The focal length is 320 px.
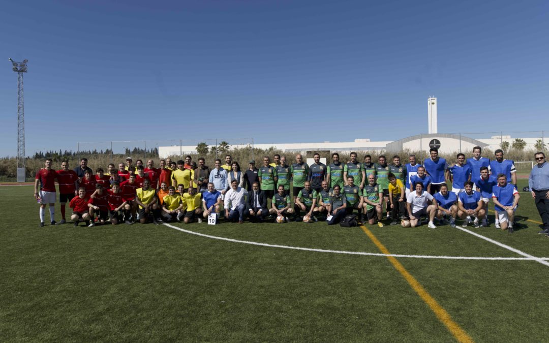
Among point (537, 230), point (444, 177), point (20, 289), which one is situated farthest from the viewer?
point (444, 177)

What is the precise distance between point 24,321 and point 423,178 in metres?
8.90

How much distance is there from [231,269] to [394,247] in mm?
3232

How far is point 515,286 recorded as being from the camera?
4.25m

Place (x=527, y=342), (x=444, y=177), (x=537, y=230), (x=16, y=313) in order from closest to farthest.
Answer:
(x=527, y=342), (x=16, y=313), (x=537, y=230), (x=444, y=177)

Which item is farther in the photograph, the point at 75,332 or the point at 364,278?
the point at 364,278

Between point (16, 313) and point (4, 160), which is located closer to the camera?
point (16, 313)

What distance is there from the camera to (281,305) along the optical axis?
3.81 m

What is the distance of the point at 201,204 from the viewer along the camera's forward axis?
9.65 meters

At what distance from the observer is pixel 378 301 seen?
3.88 m

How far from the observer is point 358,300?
12.8 feet

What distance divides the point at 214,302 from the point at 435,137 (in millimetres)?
44687

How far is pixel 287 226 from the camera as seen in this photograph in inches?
333

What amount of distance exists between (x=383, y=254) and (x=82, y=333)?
15.4ft

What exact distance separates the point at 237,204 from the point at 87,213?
4157 millimetres

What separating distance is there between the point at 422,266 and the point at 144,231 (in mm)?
6324

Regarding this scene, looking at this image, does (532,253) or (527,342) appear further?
(532,253)

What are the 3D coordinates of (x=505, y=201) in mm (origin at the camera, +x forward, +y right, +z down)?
(7812, 5668, 748)

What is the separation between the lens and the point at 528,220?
8.80 metres

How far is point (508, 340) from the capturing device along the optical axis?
9.92ft

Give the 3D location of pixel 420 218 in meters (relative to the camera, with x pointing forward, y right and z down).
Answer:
(8.65, 3.97, 1.28)

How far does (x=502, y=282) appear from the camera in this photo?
4406 millimetres

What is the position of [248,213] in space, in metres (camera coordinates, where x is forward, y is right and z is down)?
(9.27, -0.76, 1.21)
